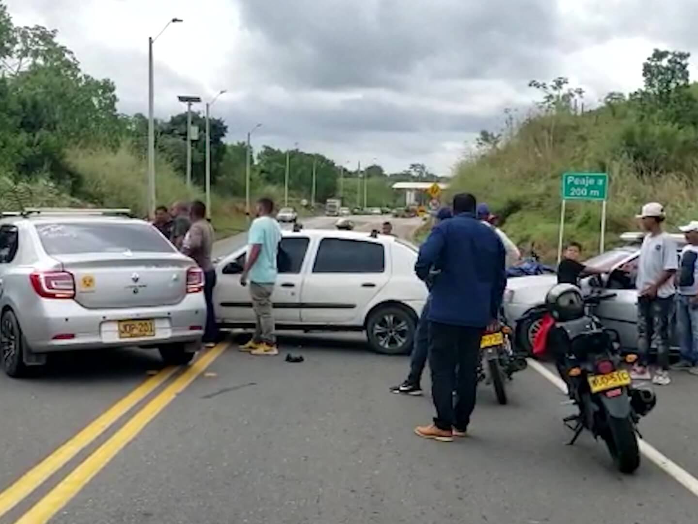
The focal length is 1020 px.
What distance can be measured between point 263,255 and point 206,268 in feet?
3.61

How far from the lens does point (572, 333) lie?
23.4 feet

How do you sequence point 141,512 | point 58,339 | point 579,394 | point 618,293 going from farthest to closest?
1. point 618,293
2. point 58,339
3. point 579,394
4. point 141,512

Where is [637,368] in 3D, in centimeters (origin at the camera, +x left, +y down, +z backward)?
(-305, 113, -1084)

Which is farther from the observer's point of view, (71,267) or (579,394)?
(71,267)

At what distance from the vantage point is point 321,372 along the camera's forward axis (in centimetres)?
1043

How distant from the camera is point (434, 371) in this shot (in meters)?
7.39

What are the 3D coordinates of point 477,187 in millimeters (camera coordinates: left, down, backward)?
(-5585, -3230, -44309)

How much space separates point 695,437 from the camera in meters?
8.00

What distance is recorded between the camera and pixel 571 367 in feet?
23.3

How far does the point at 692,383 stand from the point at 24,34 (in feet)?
208

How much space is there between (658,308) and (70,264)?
235 inches

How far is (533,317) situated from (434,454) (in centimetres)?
554

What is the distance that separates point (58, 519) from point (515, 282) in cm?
850

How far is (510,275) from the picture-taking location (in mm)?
13409

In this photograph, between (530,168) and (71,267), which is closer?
(71,267)

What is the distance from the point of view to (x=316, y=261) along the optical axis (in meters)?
12.3

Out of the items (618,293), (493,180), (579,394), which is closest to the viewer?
(579,394)

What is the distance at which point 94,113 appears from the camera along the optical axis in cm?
6298

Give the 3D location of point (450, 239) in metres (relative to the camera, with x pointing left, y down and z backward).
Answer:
(-0.72, -0.16, -7.26)

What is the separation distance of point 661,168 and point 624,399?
2790 centimetres

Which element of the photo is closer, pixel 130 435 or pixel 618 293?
pixel 130 435

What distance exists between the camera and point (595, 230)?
2859 cm
